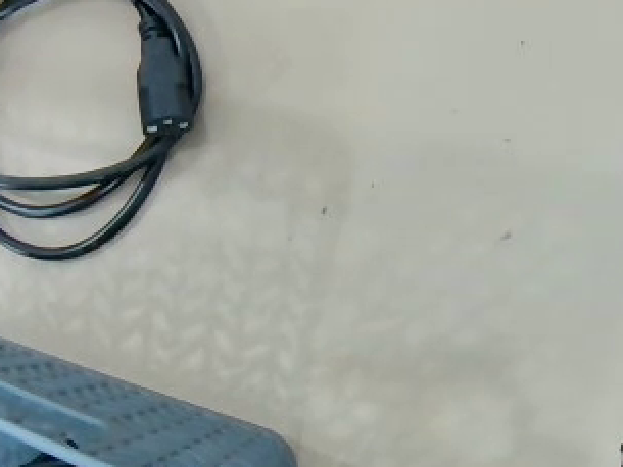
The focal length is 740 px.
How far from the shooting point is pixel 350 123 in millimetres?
338

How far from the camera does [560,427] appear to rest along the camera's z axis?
1.018 feet

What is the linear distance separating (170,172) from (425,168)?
124 millimetres

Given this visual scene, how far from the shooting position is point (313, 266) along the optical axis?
1.115ft

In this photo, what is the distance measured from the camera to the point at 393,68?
335 mm

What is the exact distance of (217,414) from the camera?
340 millimetres

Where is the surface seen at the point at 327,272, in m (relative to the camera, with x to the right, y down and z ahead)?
(0.007, 0.018, 0.338)

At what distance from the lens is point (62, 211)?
1.204ft

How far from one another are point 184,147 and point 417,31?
125 millimetres

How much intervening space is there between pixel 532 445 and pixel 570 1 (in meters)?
0.206

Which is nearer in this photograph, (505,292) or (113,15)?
(505,292)

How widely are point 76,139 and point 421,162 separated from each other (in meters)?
0.179

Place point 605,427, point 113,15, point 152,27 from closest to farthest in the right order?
point 605,427
point 152,27
point 113,15

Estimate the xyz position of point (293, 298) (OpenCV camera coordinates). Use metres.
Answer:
(-0.009, 0.030, 0.342)

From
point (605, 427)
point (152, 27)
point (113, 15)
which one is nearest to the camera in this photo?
point (605, 427)

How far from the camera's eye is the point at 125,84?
36.7 centimetres

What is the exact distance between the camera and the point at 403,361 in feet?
1.077

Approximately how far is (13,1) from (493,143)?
0.270m

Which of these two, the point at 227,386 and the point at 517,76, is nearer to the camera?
the point at 517,76

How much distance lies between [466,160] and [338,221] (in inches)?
2.55

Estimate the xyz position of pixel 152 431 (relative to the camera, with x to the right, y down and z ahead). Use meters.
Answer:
(-0.065, 0.079, 0.287)

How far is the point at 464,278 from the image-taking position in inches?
12.72

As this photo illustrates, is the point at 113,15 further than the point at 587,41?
Yes
